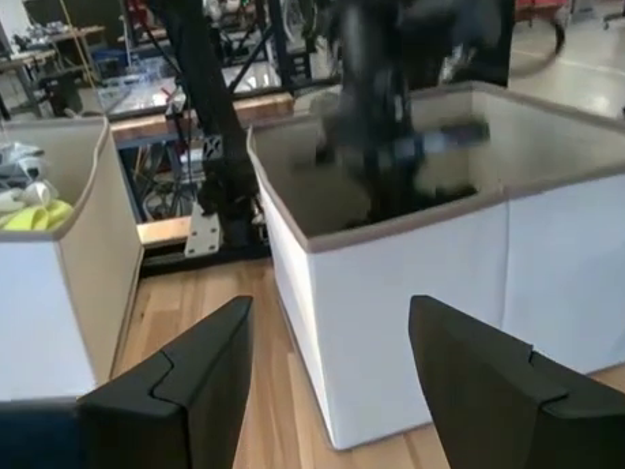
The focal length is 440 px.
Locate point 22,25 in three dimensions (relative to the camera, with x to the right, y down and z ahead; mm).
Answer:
(-2608, -1881, 3862)

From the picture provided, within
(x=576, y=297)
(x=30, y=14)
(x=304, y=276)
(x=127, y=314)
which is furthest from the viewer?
(x=30, y=14)

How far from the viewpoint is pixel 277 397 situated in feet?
1.400

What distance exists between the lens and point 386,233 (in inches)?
11.82

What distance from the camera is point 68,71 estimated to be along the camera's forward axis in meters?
3.943

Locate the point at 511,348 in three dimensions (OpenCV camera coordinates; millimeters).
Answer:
(34, 20, 77)

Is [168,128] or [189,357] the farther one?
[168,128]

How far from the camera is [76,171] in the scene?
0.564 m

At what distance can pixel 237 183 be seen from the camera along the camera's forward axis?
60.6 cm

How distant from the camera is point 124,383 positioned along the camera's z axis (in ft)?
0.205

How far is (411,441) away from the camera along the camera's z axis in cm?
37.1

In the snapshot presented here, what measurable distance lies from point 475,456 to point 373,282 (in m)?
0.240

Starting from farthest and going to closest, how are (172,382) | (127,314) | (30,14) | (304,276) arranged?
(30,14)
(127,314)
(304,276)
(172,382)

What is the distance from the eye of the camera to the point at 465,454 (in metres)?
0.080

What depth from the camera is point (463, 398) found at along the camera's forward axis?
8.0 centimetres

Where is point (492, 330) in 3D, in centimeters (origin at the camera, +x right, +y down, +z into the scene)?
(3.5, 1.9, 8.7)

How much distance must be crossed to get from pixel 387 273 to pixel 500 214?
0.088m

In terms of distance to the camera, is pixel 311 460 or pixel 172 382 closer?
pixel 172 382

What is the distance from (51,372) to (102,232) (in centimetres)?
15.0

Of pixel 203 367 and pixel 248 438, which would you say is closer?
pixel 203 367

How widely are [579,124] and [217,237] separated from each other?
487mm

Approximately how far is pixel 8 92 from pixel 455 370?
5.047 meters

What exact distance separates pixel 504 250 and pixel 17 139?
1.944 feet
